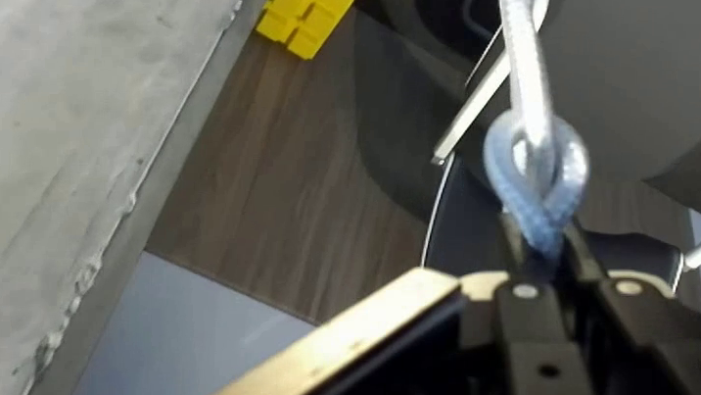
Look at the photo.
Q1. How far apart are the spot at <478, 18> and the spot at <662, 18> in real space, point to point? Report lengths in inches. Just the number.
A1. 25.2

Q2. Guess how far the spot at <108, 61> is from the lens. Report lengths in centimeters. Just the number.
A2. 51.6

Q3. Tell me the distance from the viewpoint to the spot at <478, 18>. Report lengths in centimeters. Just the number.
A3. 178.0

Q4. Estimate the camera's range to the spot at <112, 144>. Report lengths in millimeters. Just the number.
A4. 481

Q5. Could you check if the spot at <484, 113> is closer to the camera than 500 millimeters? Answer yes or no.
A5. no

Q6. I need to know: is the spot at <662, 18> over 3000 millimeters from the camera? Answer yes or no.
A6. no

